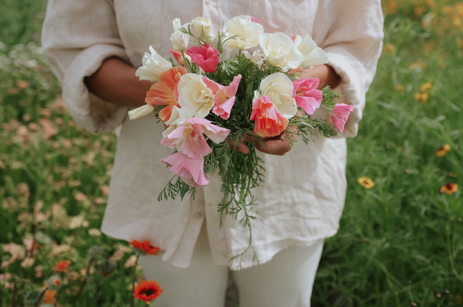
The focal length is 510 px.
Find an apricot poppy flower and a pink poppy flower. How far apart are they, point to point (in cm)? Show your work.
Apricot poppy flower: at (165, 91), depth ≈ 77.8 cm
Pink poppy flower: at (195, 137), depth ≈ 73.6 cm
Offset across the image ≈ 8.6 cm
Depth offset = 77.8 - 73.6 = 4.2 cm
Straight-line distance = sqrt(offset across the image^2 + depth offset^2) = sqrt(8.6^2 + 4.2^2) = 9.6 cm
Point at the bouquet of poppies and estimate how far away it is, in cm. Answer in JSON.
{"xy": [232, 104], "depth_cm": 73.5}
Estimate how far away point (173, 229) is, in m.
1.03
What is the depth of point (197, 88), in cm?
74.5
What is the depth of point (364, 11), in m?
0.97
